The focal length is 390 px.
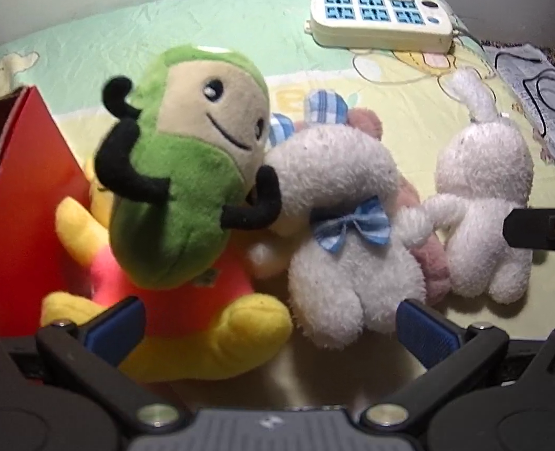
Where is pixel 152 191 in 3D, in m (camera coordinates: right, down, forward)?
(-0.048, -0.013, 0.145)

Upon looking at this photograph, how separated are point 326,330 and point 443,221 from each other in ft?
0.368

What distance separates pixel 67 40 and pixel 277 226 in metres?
0.499

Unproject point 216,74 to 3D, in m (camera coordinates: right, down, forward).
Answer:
(-0.029, -0.071, 0.174)

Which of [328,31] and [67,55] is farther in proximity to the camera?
[67,55]

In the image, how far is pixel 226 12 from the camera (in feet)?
1.542

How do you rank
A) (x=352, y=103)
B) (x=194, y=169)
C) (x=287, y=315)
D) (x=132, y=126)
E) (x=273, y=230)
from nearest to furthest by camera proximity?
(x=132, y=126)
(x=194, y=169)
(x=287, y=315)
(x=273, y=230)
(x=352, y=103)

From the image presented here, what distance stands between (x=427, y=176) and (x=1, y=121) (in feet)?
1.085

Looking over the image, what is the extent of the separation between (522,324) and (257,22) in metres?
0.440

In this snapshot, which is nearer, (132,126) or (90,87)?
(132,126)

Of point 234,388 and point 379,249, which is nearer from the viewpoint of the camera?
point 379,249

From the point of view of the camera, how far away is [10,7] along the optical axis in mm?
460

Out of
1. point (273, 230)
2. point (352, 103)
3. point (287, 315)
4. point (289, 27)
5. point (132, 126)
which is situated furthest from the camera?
point (289, 27)

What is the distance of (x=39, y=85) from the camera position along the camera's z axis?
0.416 meters

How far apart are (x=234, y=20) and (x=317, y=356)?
1.368 feet

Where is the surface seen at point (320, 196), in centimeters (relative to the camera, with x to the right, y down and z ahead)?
(2.1, -1.4, 19.0)

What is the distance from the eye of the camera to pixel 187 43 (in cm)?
43.4

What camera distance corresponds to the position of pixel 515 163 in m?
0.226

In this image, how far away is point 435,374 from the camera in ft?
0.244

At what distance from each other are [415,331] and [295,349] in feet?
0.426

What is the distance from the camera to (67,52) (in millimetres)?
455

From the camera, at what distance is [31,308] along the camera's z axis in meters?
0.179

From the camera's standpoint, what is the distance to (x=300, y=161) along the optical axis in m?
0.191
